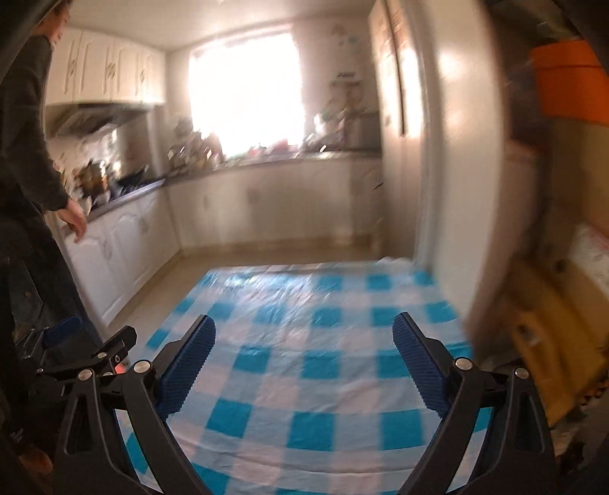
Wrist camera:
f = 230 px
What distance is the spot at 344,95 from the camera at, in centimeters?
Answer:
182.1
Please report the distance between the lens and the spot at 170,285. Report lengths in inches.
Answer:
64.3
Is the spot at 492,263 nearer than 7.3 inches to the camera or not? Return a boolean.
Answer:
False
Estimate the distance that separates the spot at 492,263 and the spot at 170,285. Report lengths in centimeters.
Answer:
194.2
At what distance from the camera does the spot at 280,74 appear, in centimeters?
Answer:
181.6
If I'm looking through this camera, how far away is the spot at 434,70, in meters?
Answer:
0.321
